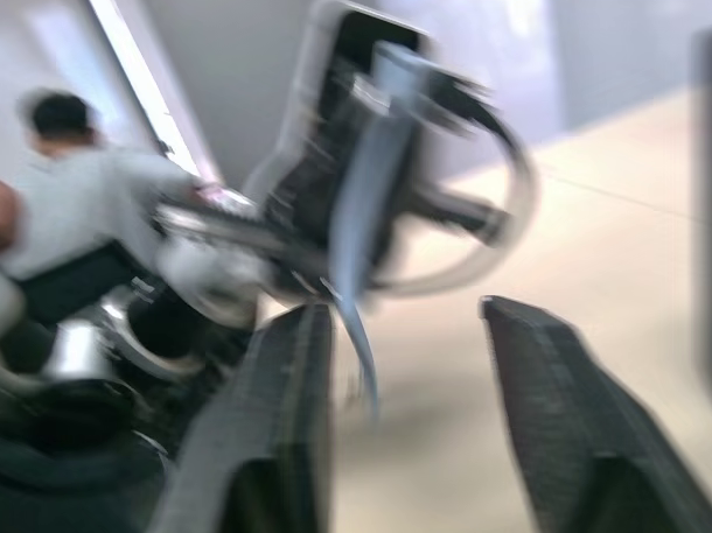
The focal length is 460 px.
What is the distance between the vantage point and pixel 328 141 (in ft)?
0.54

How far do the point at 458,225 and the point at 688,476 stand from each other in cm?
12.5

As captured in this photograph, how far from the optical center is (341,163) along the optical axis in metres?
0.16

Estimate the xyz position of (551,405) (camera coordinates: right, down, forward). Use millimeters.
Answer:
(28, 20, 67)

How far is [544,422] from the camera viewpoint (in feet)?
0.23

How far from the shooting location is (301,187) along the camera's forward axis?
0.550 ft

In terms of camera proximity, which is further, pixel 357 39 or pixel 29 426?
pixel 29 426

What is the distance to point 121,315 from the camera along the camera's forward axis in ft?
0.91

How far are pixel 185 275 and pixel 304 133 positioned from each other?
12.7 cm

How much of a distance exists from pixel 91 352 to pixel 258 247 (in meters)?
0.17

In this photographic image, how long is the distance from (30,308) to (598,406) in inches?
13.27

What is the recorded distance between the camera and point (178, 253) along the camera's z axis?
10.24 inches

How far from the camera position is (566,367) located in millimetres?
68

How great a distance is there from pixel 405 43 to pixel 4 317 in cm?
26.3

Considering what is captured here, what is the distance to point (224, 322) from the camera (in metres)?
0.29

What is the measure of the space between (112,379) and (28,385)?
1.69 inches

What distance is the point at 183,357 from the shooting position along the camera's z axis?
0.956 feet

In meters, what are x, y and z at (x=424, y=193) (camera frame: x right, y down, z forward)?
(0.025, -0.027, 0.170)

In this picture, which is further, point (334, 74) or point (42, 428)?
point (42, 428)

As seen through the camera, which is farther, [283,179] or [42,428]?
[42,428]

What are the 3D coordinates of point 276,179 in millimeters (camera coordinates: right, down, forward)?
(-31, -33, 176)
